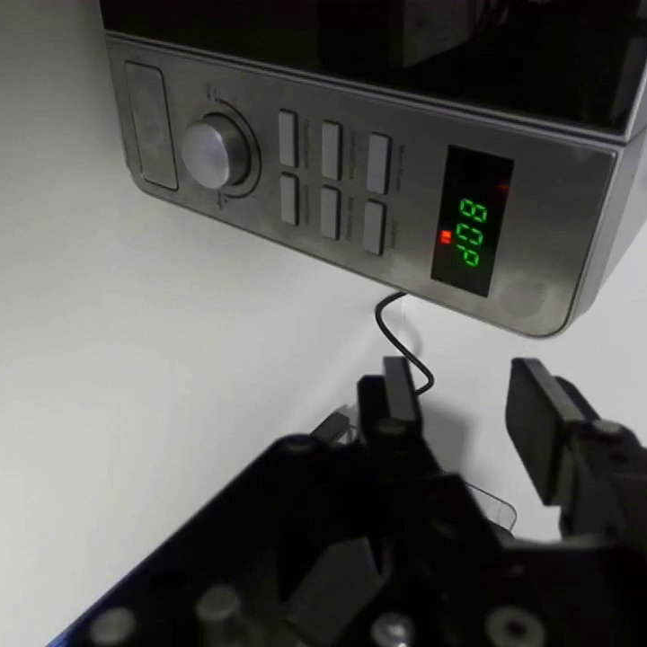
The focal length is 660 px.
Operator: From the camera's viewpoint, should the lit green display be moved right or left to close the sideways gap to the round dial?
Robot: left
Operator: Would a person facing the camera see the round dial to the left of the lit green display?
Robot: no
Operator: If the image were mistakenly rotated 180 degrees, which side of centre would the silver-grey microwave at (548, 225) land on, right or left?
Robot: left
